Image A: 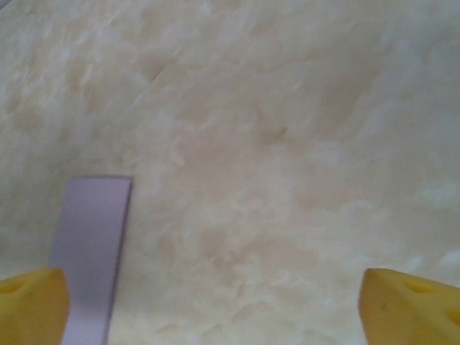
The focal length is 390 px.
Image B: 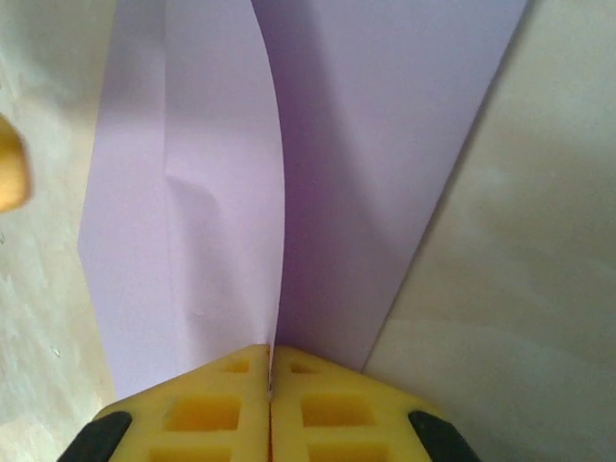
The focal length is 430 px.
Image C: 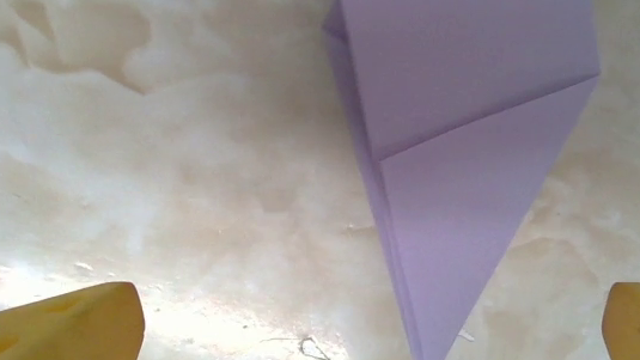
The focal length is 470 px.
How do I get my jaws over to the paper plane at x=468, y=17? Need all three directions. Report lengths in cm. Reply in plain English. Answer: The move that takes the tool tip to the paper plane at x=468, y=17, in its own frame, is 3.4 centimetres to the right, 3.5 centimetres up and 10.0 centimetres forward.
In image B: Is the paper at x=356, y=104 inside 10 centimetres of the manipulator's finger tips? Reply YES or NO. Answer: YES
